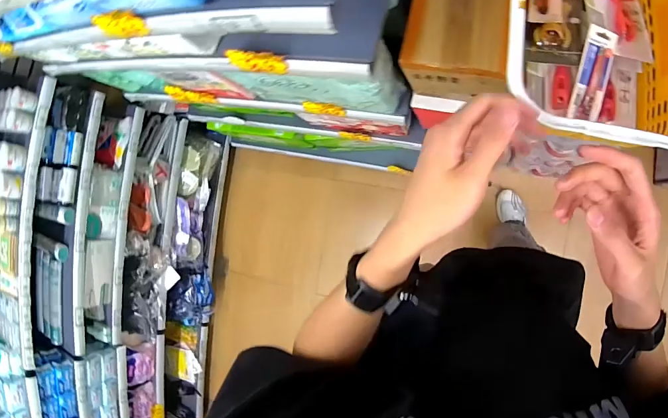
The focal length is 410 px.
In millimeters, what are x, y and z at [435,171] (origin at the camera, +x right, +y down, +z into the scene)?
(78, -29, 307)

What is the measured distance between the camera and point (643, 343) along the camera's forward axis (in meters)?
0.306

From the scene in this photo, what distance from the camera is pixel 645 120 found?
0.542 m

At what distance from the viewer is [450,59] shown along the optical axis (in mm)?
604

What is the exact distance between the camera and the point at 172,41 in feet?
1.880

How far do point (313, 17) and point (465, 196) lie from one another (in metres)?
0.251

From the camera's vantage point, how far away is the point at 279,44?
58.0 centimetres

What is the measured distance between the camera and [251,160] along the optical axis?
1.826 meters

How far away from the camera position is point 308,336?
0.441m

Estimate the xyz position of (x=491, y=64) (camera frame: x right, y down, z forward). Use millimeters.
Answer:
(244, -226, 579)

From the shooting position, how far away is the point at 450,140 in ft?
0.989

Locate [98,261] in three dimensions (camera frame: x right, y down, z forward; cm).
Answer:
(-80.9, 18.5, 123.0)

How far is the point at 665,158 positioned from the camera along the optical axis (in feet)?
3.934

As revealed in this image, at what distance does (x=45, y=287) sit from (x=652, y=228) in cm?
151.8
